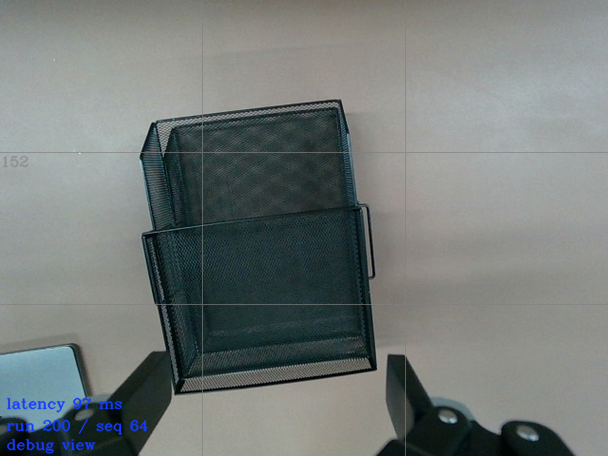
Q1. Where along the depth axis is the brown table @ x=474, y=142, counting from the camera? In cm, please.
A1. about 54.9 cm

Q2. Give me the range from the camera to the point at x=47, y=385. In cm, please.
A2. about 59.1 cm

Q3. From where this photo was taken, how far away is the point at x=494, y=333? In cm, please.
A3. about 59.6 cm

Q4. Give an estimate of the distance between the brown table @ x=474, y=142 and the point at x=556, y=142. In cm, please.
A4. about 12.6 cm

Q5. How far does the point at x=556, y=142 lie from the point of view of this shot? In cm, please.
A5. about 55.1 cm

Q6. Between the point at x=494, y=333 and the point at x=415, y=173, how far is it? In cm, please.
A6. about 29.5 cm

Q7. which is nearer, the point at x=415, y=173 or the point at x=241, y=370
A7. the point at x=241, y=370

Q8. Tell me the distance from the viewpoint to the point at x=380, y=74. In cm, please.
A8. about 53.2 cm

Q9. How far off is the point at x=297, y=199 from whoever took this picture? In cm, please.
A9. about 55.8 cm

